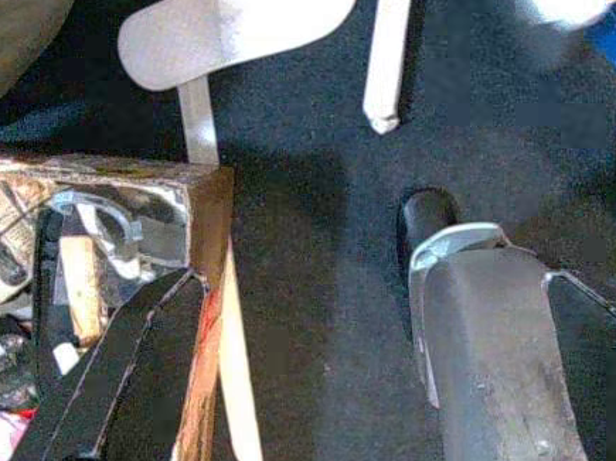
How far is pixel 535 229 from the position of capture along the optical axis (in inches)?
24.69

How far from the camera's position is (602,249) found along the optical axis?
626mm

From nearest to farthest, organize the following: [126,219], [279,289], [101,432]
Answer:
[101,432] < [126,219] < [279,289]

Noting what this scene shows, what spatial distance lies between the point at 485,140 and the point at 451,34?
0.118 metres

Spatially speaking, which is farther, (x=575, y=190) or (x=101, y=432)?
(x=575, y=190)

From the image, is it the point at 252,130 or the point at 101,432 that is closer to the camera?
the point at 101,432

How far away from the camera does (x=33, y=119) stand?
0.648 m

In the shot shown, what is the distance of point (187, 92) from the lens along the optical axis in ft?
2.045

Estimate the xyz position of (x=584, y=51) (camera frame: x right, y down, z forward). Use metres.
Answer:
(0.292, -0.190, 0.588)

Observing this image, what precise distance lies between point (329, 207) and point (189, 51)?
223 millimetres

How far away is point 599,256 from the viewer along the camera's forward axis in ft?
2.060

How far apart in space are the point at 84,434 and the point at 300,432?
2.152 ft

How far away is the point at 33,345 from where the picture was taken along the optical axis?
57.8 cm

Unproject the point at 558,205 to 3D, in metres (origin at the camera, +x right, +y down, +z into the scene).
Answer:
(0.276, -0.028, 0.620)

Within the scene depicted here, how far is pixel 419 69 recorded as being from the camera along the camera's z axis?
23.79 inches

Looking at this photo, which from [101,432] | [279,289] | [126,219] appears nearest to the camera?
[101,432]

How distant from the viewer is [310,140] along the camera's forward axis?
62.7 cm

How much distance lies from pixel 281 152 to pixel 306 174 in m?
0.037

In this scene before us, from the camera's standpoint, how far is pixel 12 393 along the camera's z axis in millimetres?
574

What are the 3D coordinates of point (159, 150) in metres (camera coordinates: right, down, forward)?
(-0.163, -0.089, 0.643)

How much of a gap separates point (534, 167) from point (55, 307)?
1.691 feet

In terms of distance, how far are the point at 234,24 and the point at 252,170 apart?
0.155m
